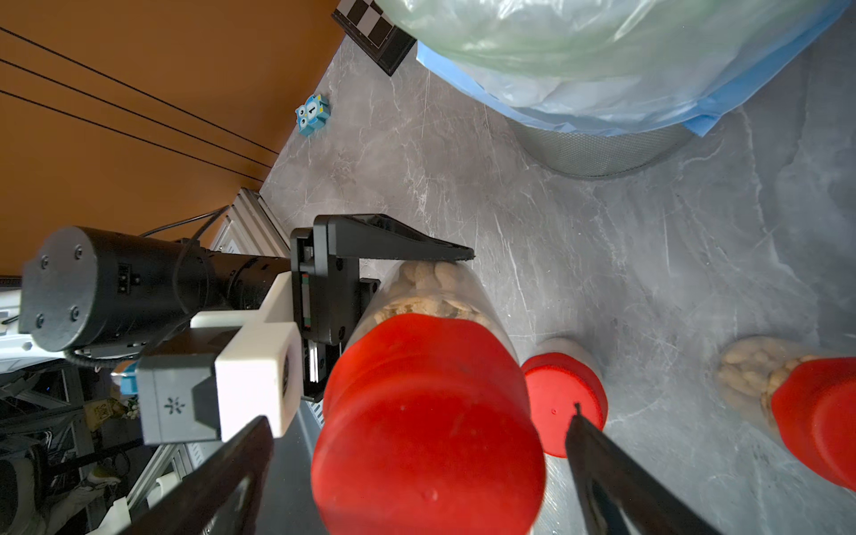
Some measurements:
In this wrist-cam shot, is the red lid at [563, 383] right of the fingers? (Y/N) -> Y.
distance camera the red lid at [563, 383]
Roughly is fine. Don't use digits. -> Nine inches.
